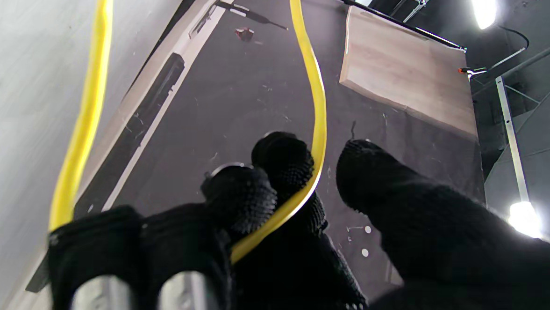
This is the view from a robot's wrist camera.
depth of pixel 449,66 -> 109.6 cm
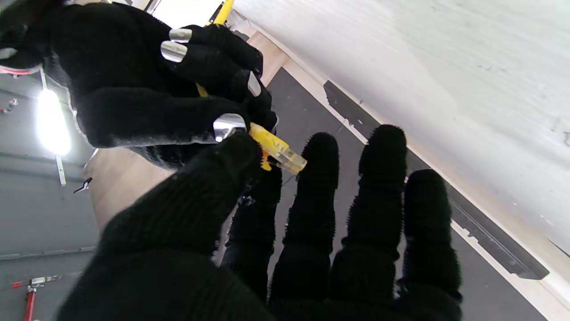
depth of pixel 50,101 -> 278.7 cm
